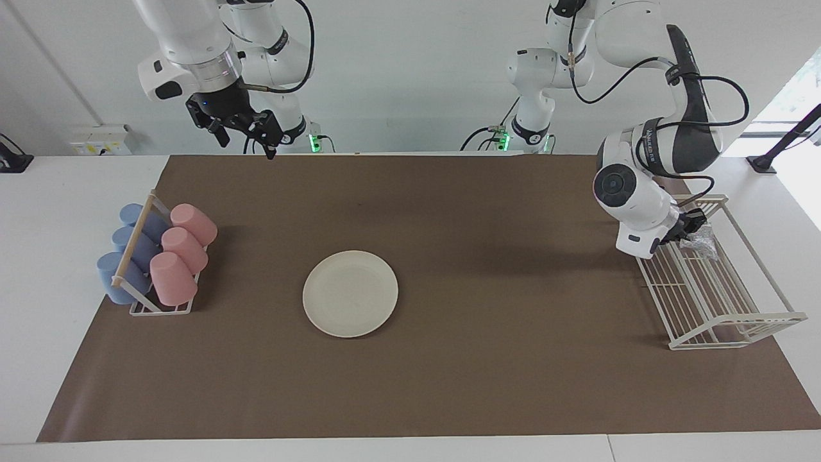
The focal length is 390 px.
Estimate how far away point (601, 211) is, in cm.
112.4
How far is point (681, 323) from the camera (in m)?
0.924
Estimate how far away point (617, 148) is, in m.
0.672
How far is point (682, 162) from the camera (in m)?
0.625
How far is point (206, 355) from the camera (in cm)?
87.0
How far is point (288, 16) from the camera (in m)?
1.494
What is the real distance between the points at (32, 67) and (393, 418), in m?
2.007
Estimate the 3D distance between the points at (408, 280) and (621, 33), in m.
0.675
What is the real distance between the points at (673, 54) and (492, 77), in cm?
116.8
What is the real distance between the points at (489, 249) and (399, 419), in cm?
47.7
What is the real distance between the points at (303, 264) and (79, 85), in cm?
148.9
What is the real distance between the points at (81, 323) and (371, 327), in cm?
67.0
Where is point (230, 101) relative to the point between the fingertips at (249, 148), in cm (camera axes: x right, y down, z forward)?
3.0, -3.9, -14.0
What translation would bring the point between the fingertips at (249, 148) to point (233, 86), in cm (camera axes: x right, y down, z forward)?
3.7, -5.8, -14.6
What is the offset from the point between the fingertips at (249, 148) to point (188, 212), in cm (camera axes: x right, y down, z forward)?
-21.7, 10.6, 19.2
